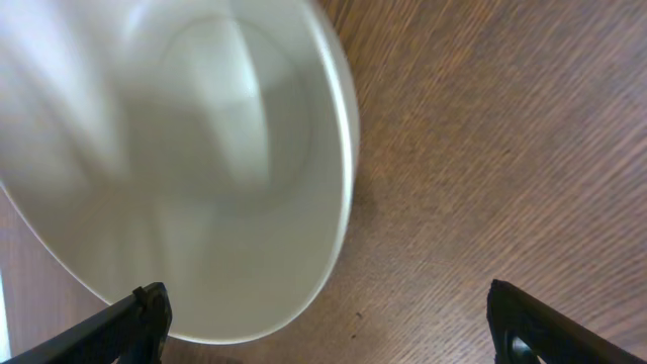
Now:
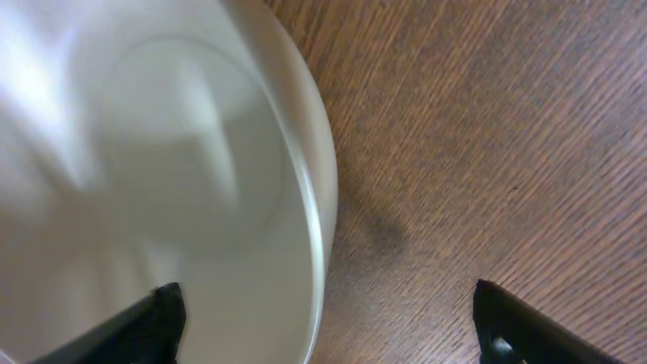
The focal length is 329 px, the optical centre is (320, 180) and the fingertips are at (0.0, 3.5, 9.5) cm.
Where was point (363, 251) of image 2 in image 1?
[375, 208]
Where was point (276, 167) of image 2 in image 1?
[305, 131]
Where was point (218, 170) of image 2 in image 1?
[255, 133]
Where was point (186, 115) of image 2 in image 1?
[230, 85]
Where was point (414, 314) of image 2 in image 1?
[418, 265]
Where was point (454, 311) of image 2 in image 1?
[453, 262]
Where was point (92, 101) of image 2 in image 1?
[148, 73]
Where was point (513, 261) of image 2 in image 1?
[504, 216]
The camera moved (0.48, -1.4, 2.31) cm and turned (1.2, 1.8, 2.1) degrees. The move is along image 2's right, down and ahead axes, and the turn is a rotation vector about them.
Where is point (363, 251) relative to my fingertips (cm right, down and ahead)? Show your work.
Match in image 1: (375, 208)
Lens distortion: small
With the camera's turn undone = (375, 208) rotated by (-1.2, -1.8, -2.1) degrees = (366, 213)
Disparity in y = 213 − 251 = -38 px
Pixels from centre = 213 − 180 = 33 px
Depth = (focal length × move down − pixels from centre × move ahead) ÷ disparity = (329 × (-1.4) − 33 × 2.31) ÷ (-38) = (-460.6 − 76.23) ÷ (-38) = -536.83 ÷ (-38) = 14.1 cm
Right of the camera = (x − centre x) × depth ÷ focal length = (363 − 320) × 14.1 ÷ 329 = 1.8 cm
Down from the camera = (y − centre y) × depth ÷ focal length = (251 − 180) × 14.1 ÷ 329 = 3.0 cm
Offset = (right, down, depth) − fingertips = (1.8, 3.0, 14.1) − (0.0, 3.5, 9.5) = (1.8, -0.5, 4.6) cm
If I closed now, would that point be between the fingertips? no
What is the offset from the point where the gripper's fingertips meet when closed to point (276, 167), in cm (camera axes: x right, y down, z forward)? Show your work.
Match in image 1: (305, 131)
Lens distortion: small
With the camera's turn undone = (305, 131) rotated by (-1.2, -1.8, -2.1) degrees = (293, 139)
Disparity in y = 139 − 167 = -28 px
Pixels from centre = 139 − 180 = -41 px
Depth = (focal length × move down − pixels from centre × move ahead) ÷ disparity = (329 × (-1.4) − (-41) × 2.31) ÷ (-28) = (-460.6 − (-94.71)) ÷ (-28) = -365.89 ÷ (-28) = 13.1 cm
Right of the camera = (x − centre x) × depth ÷ focal length = (276 − 320) × 13.1 ÷ 329 = -1.8 cm
Down from the camera = (y − centre y) × depth ÷ focal length = (167 − 180) × 13.1 ÷ 329 = -0.5 cm
Offset = (right, down, depth) − fingertips = (-1.8, -0.5, 13.1) − (0.0, 3.5, 9.5) = (-1.8, -4.0, 3.6) cm
If I closed now, would that point be between the fingertips? no
